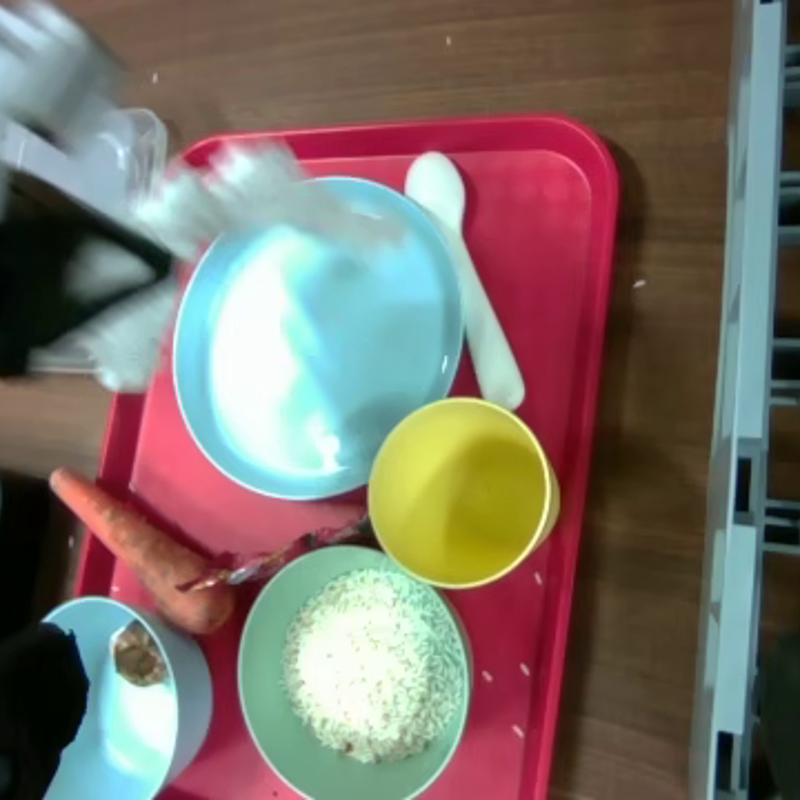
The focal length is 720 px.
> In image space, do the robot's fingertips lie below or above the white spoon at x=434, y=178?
below
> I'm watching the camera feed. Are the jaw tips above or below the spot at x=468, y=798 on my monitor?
above
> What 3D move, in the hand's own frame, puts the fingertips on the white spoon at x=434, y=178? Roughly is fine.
right 9 mm, up 16 mm, forward 344 mm
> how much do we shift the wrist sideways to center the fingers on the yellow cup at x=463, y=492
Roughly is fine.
right 23 mm
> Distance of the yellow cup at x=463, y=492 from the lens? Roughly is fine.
362 mm
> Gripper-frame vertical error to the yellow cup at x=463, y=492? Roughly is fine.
down 122 mm
